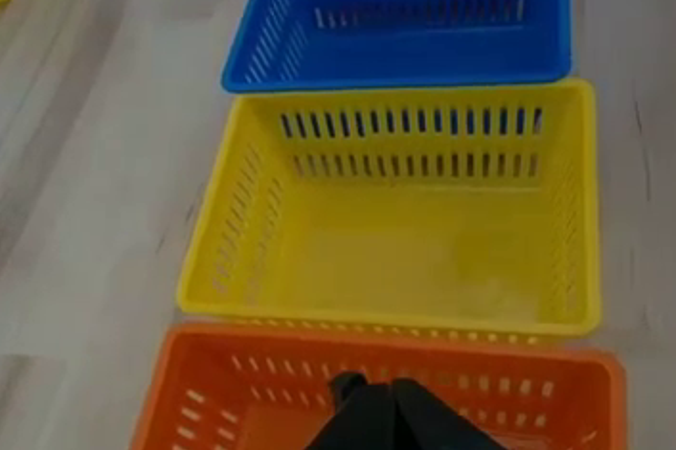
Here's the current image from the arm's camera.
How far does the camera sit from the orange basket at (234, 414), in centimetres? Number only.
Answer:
25.9
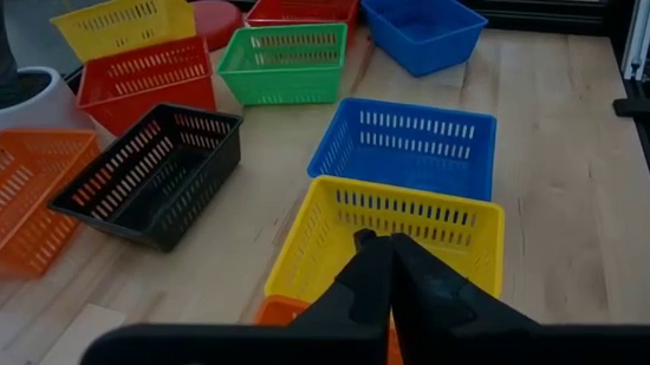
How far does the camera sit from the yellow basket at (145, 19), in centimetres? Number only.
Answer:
53.7
